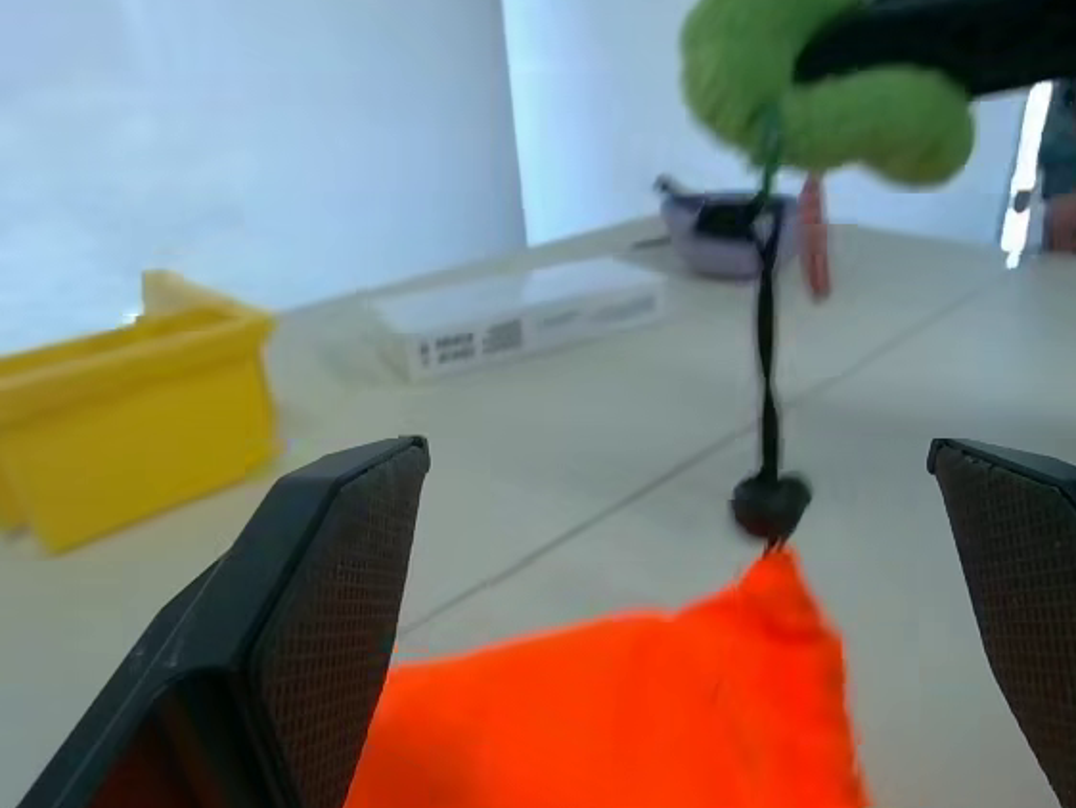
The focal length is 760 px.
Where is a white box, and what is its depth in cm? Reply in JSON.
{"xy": [491, 320], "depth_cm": 47.0}
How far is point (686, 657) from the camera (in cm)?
19.0
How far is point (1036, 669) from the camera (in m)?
0.08
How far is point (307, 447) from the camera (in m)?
0.39
